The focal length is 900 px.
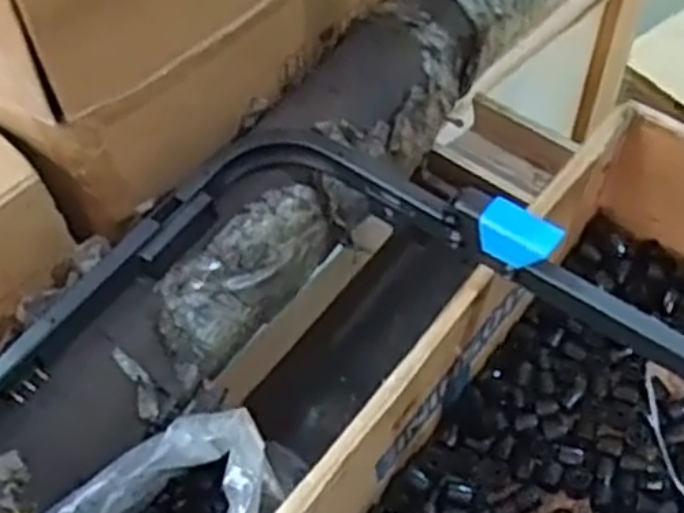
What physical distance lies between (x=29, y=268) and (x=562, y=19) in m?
0.756

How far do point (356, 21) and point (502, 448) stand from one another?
415mm

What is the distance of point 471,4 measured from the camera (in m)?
0.853

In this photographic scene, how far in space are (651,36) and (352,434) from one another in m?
1.619

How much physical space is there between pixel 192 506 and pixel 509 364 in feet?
0.998

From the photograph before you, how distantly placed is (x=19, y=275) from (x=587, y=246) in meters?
0.507

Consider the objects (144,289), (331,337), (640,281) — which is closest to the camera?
(144,289)

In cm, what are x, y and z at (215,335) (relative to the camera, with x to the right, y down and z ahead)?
(-9.8, 6.2, 69.2)

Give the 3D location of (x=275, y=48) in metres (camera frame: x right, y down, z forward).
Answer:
(-0.057, -0.179, 0.775)

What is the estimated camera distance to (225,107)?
2.539 ft

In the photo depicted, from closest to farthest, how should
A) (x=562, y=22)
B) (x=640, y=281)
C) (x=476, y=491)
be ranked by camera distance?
(x=476, y=491)
(x=640, y=281)
(x=562, y=22)

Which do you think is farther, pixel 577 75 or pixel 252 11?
pixel 577 75

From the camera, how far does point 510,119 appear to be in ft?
3.431

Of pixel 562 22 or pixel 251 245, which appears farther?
pixel 562 22

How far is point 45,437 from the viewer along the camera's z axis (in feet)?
2.106

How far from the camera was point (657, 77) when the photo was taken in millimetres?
1875

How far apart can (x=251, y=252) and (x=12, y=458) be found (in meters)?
0.227

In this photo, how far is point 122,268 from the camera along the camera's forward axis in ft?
2.173

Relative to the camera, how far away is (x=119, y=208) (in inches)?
29.35

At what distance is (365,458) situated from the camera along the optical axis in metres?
0.648

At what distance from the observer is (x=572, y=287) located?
62.7 cm

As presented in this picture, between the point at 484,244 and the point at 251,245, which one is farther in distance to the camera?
the point at 251,245

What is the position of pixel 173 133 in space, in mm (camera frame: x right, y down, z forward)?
(-139, -101, 741)
